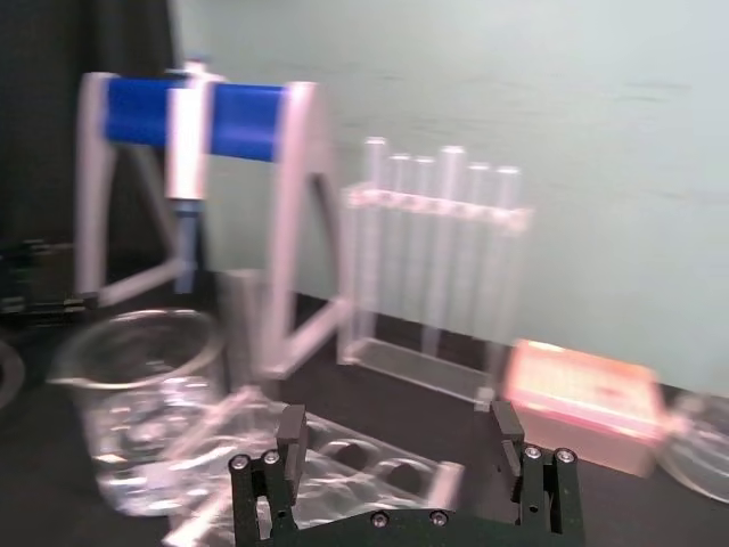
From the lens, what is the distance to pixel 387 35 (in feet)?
2.389

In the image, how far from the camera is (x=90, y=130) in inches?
20.27

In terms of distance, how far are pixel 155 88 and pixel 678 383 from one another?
889 mm

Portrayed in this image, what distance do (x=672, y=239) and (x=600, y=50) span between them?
11.78 inches

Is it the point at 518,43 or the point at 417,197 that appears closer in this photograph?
the point at 417,197

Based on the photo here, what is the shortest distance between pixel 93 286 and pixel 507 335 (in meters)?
0.683

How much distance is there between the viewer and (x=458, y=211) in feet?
1.261

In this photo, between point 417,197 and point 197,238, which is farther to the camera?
point 197,238

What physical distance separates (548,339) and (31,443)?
0.762 m

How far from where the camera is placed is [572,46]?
0.633 metres

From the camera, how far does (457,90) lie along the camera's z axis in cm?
71.9

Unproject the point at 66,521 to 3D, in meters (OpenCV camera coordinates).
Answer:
(-0.207, 0.172, 0.310)

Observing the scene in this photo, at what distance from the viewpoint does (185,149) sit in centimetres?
42.7

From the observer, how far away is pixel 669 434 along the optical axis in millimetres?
377

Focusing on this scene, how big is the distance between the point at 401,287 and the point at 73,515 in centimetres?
67.2

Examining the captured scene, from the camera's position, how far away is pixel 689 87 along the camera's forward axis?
59.5 cm

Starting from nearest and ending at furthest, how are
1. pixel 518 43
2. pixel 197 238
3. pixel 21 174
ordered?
pixel 518 43 < pixel 21 174 < pixel 197 238

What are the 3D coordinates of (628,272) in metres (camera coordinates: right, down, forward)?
(0.428, -0.002, 0.721)

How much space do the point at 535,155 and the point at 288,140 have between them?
1.525 ft

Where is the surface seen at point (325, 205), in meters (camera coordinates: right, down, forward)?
(-0.041, -0.073, 0.477)

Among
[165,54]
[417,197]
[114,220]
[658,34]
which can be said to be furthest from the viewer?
[114,220]

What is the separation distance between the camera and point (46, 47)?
71.9 centimetres

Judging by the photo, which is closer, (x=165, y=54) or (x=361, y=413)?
(x=361, y=413)
